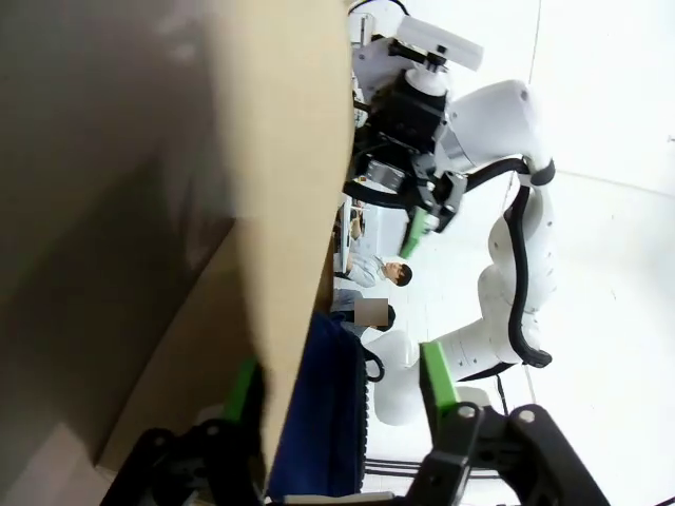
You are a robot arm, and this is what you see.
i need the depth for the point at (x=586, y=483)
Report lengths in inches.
The point at (x=586, y=483) sits about 3 in away.
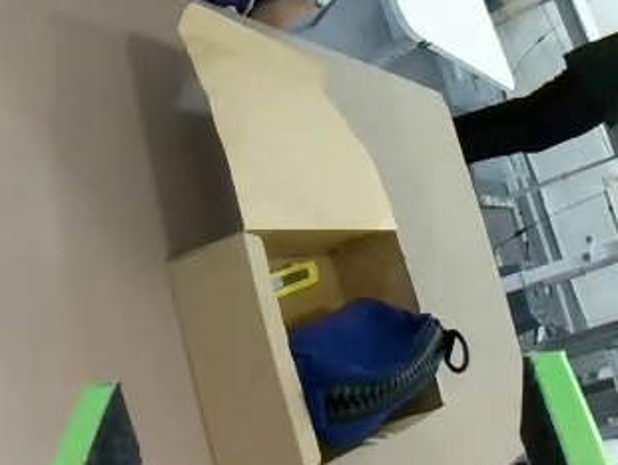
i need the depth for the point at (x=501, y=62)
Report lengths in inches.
The point at (x=501, y=62) sits about 63 in away.
